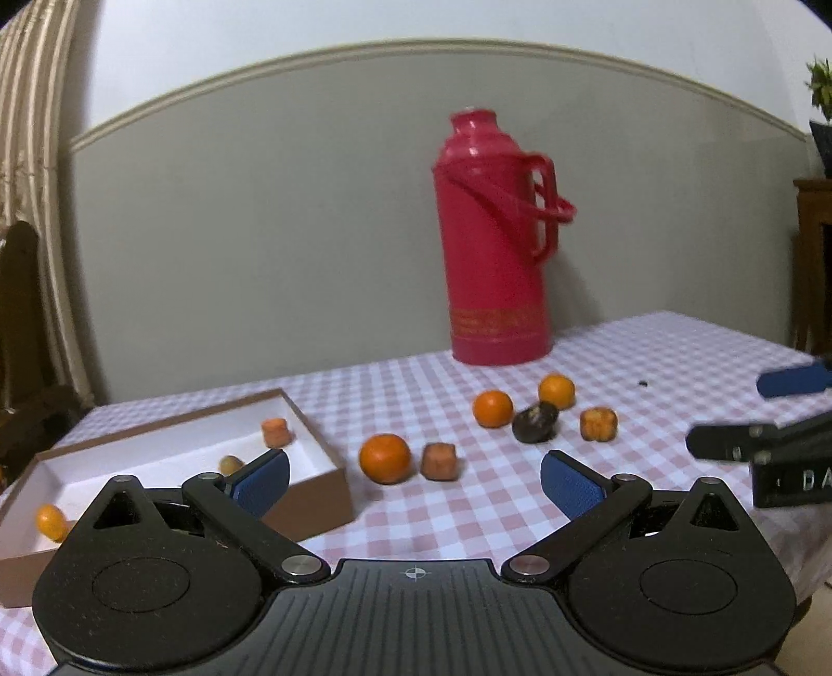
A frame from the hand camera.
- The small orange at (492, 409) less wide than 0.02 meters? (Y/N)
- N
- Which is farther away in this picture, the tall red thermos flask or the brown box? Reply in plain English.
- It would be the tall red thermos flask.
